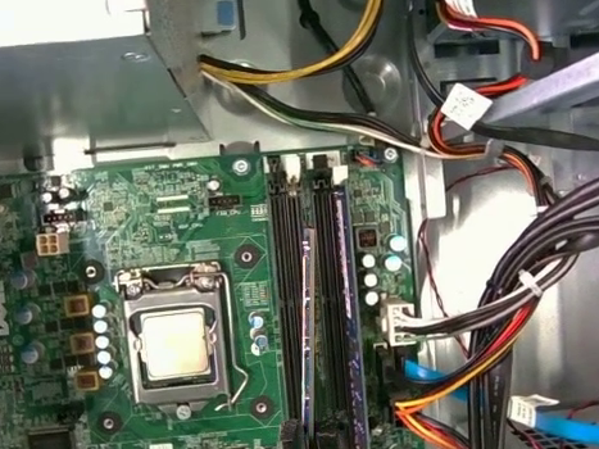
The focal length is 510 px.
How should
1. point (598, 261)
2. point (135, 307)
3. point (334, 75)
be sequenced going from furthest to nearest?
point (598, 261), point (334, 75), point (135, 307)

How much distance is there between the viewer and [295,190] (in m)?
0.242

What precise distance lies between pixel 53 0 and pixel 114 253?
0.157m

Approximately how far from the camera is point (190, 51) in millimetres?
191

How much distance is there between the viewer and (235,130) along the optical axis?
10.07 inches

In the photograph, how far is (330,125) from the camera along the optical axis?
245 mm

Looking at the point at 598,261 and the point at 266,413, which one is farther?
the point at 598,261

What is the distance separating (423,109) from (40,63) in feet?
0.622

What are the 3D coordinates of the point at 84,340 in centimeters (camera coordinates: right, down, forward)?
(-10.2, 5.5, 23.3)

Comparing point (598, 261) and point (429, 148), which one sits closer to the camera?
point (429, 148)

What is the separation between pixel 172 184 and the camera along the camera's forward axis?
243 millimetres

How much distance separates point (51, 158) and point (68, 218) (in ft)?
0.109

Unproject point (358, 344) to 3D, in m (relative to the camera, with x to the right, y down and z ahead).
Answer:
(0.025, 0.052, 0.218)

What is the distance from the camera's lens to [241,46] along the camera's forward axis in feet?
0.841

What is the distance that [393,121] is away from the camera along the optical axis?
0.263 metres

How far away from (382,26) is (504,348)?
0.542 ft

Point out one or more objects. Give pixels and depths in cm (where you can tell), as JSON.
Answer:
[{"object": "stick", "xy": [309, 313]}, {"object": "socket", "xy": [178, 345], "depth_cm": 23.8}]

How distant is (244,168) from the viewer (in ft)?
0.805
